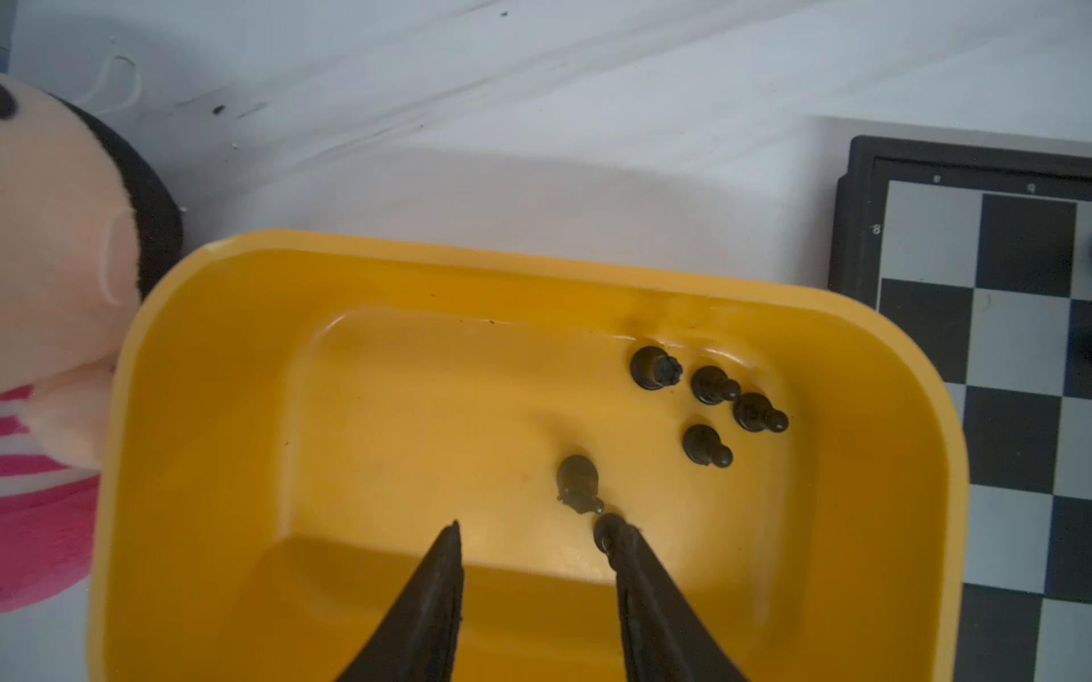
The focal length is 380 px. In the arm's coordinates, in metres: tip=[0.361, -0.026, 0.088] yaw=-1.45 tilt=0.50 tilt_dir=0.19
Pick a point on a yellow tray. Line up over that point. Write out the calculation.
Yellow tray: at (358, 391)
Where the gripper would land: (544, 461)
Offset right in the picture ≈ -0.084 m
Offset up in the picture ≈ 0.029 m
Picture right, in the arm's axes = (cos(yaw), sin(yaw)) = (cos(-1.45), sin(-1.45)) = (0.121, -0.993)
Picture up, in the arm's axes = (-sin(yaw), cos(yaw)) = (0.993, 0.121)
Move = offset right × picture right + offset up × picture up = -0.084 × (0.121, -0.993) + 0.029 × (0.993, 0.121) = (0.019, 0.087) m
New position = tip + move = (0.361, -0.026) + (0.019, 0.087) = (0.380, 0.061) m
Length of the move = √(0.019² + 0.087²) = 0.089 m
Lined up before the move (within 0.02 m)? 0.089 ≥ 0.02, so no
